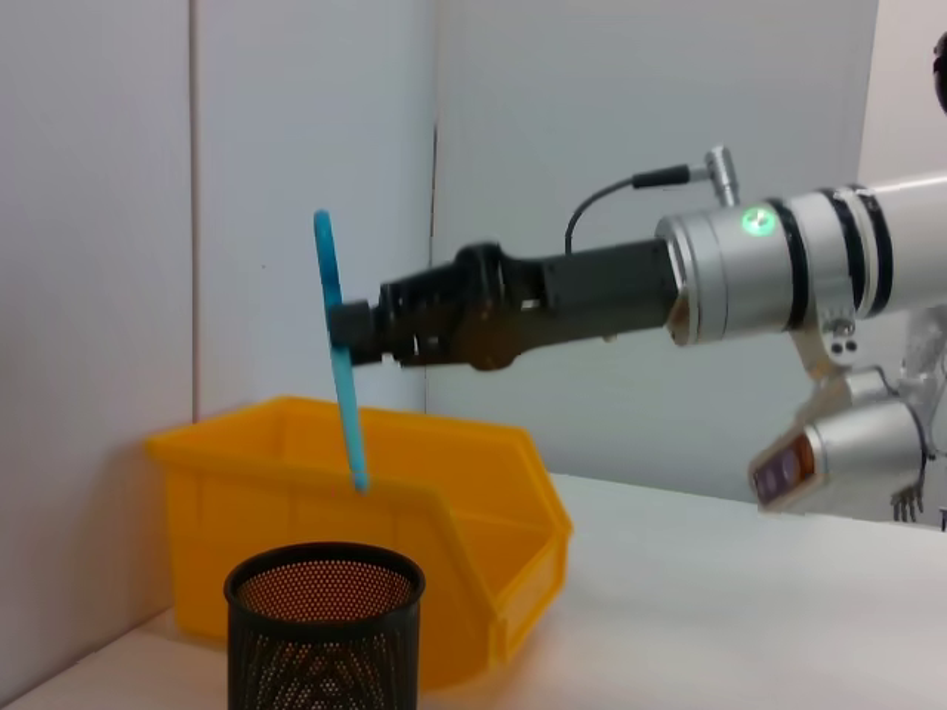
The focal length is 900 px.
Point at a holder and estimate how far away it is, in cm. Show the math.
Pixel: (326, 629)
Opposite edges: (228, 625), (419, 625)
Apparent size = 419 - 228 = 191 px
Real size ~ 7.5 cm
Depth = focal length * real size / apparent size = 900 * 7.5 / 191 = 35.3 cm
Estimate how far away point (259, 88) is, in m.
0.596
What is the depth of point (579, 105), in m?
0.845
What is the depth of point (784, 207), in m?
0.395
